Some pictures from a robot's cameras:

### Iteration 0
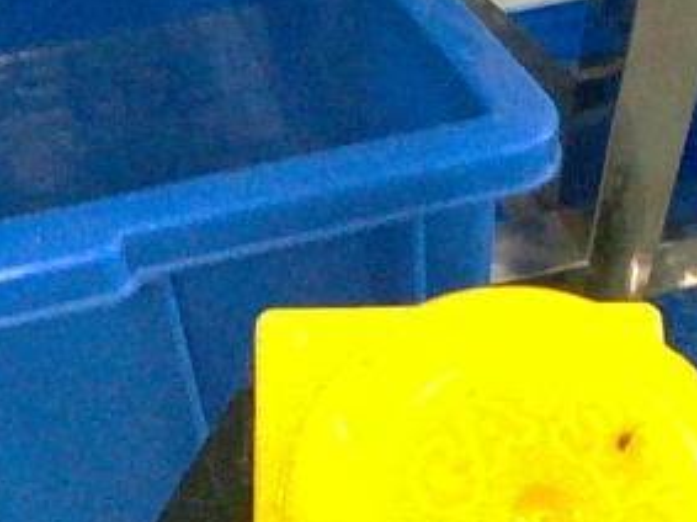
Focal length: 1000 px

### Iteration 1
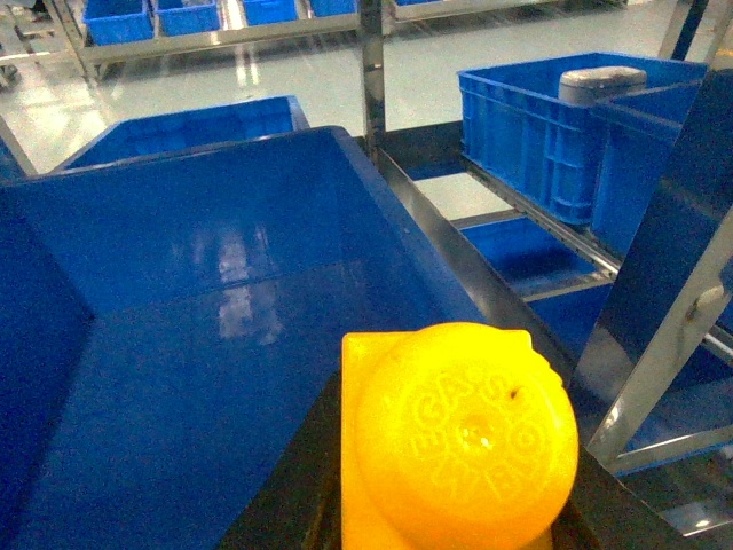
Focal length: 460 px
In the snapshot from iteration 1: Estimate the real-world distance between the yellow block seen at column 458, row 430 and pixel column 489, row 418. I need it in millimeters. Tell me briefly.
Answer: Just about 4 mm.
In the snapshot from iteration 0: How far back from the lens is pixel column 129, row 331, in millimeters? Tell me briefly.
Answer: Estimated at 240 mm.
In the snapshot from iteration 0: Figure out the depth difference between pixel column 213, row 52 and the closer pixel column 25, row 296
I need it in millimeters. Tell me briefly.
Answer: Something like 433 mm.
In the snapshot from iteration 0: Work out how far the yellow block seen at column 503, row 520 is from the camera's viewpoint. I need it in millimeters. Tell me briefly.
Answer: Somewhere near 61 mm.
